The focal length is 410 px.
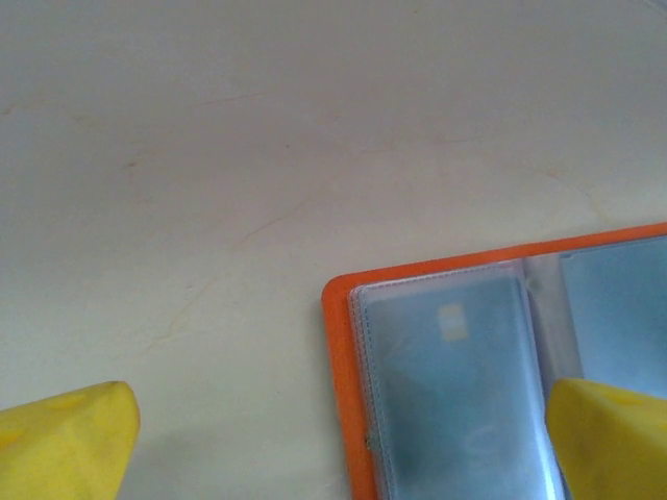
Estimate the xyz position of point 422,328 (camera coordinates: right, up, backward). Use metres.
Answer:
(0.029, -0.026, -0.136)

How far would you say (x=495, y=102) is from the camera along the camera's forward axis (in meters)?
0.153

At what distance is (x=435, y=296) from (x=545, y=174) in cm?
6.5

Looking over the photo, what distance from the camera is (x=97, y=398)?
0.265 ft

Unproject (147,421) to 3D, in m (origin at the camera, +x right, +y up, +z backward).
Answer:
(-0.059, -0.054, -0.129)

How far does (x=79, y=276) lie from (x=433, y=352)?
0.117 meters

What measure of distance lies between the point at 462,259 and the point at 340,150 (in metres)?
0.058

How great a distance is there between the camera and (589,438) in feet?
0.260

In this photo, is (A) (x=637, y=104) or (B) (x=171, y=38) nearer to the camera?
(B) (x=171, y=38)

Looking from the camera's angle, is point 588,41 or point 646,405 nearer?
point 646,405

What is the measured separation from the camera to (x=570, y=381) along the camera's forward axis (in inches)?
3.40

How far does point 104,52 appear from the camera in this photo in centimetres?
13.7

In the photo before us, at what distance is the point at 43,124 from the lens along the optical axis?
0.133 m

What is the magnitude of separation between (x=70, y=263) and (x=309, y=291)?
7.7cm

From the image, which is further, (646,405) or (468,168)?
(468,168)

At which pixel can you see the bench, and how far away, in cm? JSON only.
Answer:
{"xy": [261, 155], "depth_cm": 14.1}

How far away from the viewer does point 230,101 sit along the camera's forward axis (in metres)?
0.141

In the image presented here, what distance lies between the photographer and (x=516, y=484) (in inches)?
5.19

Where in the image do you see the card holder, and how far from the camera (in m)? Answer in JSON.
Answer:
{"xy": [448, 385], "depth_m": 0.133}
